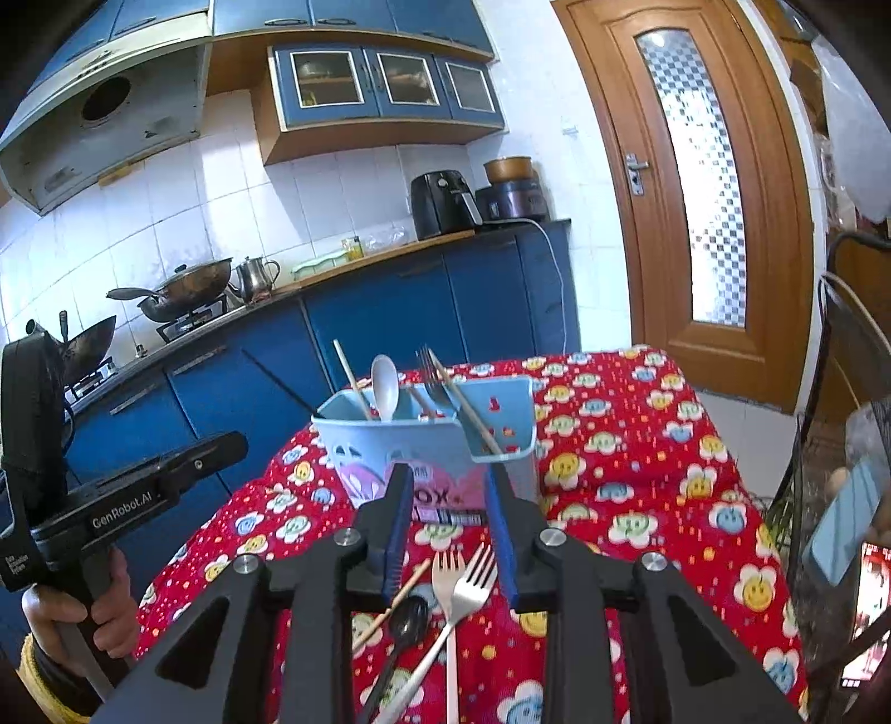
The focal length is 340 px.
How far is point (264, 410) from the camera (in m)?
0.753
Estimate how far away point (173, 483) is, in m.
0.117
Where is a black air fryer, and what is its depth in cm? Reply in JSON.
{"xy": [444, 207], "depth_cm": 118.8}
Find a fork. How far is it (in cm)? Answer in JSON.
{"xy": [474, 586], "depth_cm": 21.5}
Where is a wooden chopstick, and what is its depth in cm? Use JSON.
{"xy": [366, 634], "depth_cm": 19.4}
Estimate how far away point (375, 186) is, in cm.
130.7
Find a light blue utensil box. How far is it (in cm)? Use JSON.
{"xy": [450, 461], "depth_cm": 25.4}
